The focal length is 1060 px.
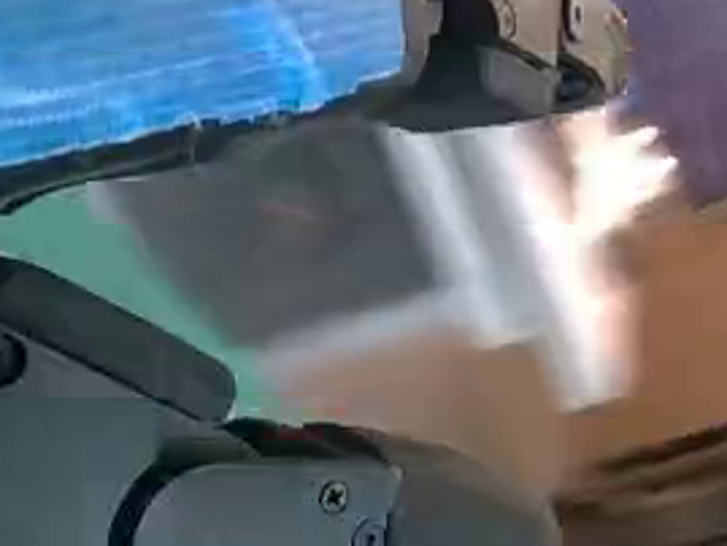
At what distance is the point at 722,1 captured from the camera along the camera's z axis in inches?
48.67

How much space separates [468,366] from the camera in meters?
3.02

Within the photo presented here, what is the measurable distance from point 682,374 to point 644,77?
2354 millimetres

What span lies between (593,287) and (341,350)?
42.9 centimetres

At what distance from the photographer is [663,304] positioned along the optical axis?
11.741 ft

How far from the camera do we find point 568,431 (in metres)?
3.54

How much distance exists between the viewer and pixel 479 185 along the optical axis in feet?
4.00

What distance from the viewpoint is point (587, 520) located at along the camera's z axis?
3.03m

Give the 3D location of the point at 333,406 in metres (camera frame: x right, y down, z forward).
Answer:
(-0.058, 0.269, 2.130)

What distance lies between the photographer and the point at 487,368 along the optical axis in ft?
10.45

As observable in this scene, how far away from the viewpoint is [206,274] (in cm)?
159.4

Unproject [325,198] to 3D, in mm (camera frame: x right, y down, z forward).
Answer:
(-52, -105, 1526)

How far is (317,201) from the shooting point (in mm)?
1528

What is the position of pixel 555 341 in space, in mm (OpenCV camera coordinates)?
(228, 82, 1244)
